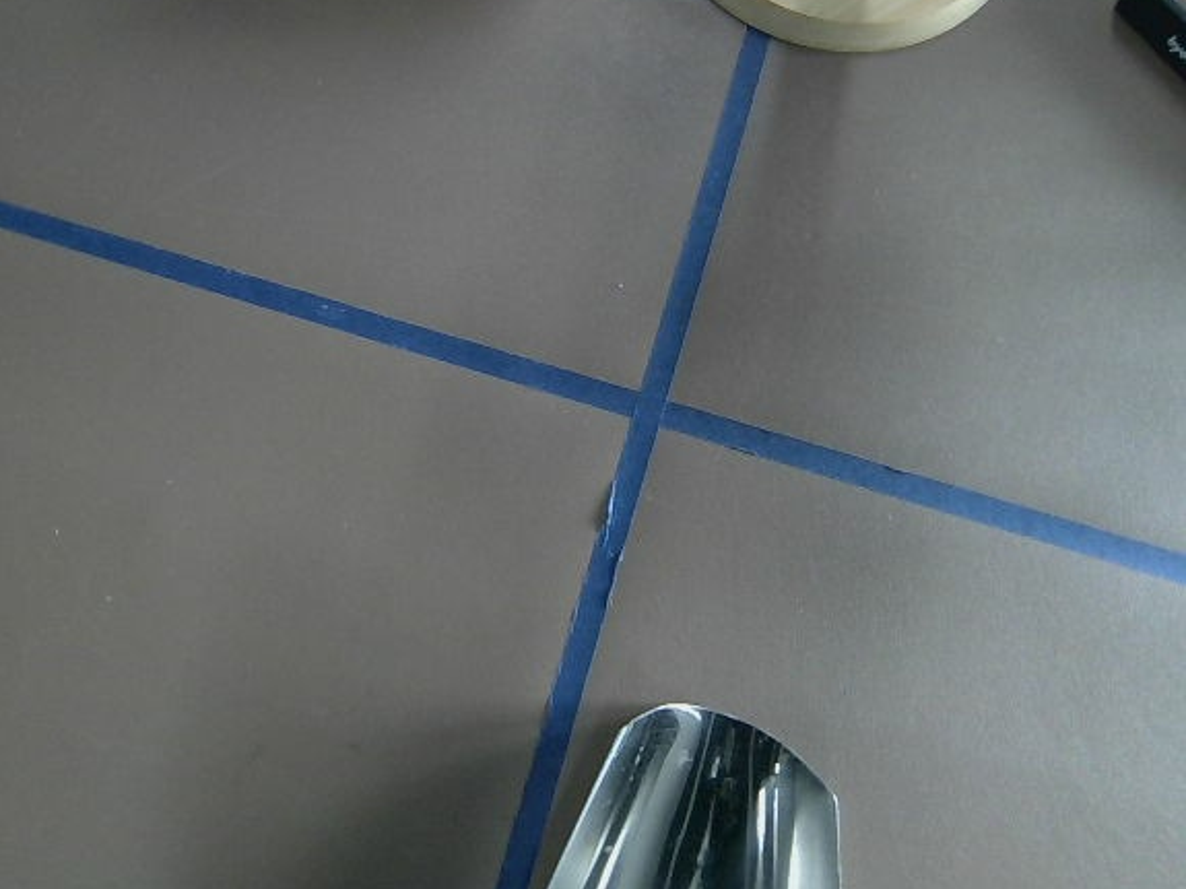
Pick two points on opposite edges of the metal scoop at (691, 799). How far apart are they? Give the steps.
Actual size: about 7.9 cm
Edge pixels: (588, 799), (834, 799)
Apparent size = 834 - 588 = 246 px
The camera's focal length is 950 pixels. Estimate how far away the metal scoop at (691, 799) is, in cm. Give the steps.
Depth = focal length * actual size / apparent size = 950 * 7.9 / 246 = 30.5 cm
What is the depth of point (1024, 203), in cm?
36.2
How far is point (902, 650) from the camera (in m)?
0.326
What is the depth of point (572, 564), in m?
0.330
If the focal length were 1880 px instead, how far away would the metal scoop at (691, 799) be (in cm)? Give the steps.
Depth = focal length * actual size / apparent size = 1880 * 7.9 / 246 = 60.4 cm
